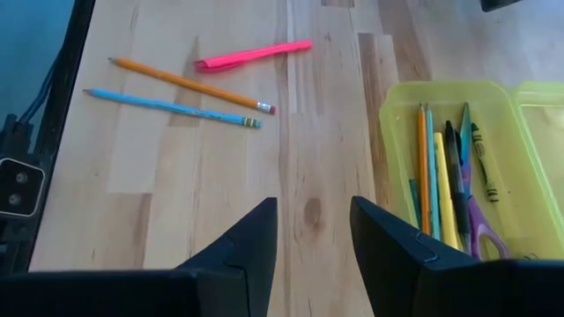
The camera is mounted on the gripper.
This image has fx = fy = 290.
The arm's lateral step to align the jaws with the yellow marker seen at x=445, y=215 is 140 millimetres right.
The arm's lateral step to align the jaws with the orange pencil seen at x=124, y=62 is 188 millimetres left.
The arm's lateral step to align the jaws with the purple-handled scissors seen at x=480, y=228 is 177 millimetres right.
The arm's lateral step to align the jaws with the light blue pencil seen at x=159, y=105 is 144 millimetres left.
